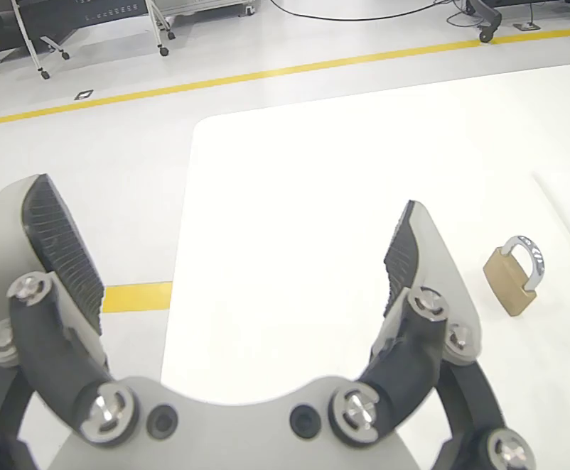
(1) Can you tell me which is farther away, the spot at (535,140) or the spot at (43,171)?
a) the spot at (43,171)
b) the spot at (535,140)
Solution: a
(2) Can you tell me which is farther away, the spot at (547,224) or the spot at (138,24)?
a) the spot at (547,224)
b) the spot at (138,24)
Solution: b
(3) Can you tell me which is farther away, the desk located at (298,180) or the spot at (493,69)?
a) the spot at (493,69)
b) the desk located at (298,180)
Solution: a
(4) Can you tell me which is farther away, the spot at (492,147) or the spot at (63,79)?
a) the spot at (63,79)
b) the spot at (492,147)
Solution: a
